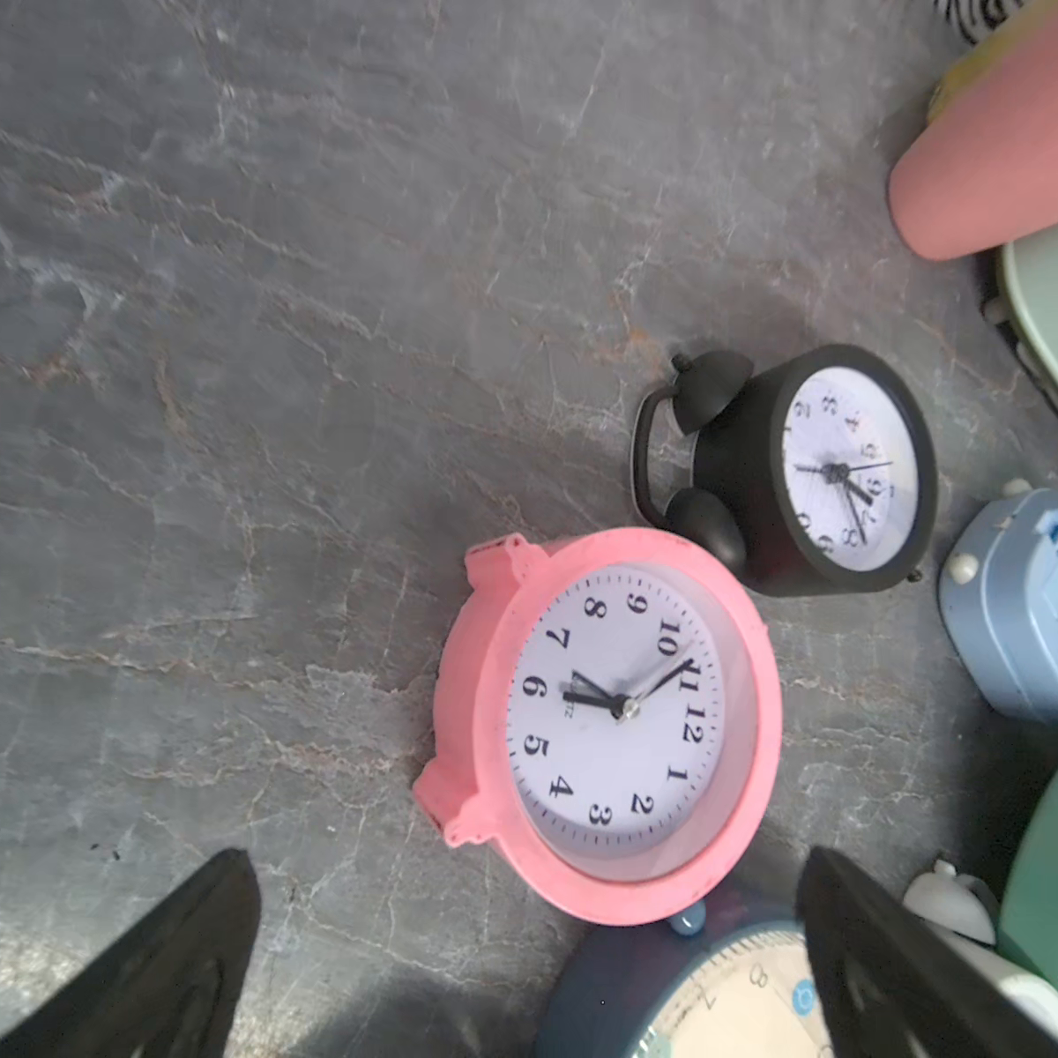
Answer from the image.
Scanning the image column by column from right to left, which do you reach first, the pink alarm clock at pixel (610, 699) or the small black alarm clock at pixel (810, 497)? The small black alarm clock.
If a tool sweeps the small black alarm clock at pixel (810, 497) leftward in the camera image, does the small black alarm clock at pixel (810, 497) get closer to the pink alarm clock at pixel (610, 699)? Yes.
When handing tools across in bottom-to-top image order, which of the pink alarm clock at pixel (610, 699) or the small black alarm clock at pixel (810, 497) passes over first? The pink alarm clock.
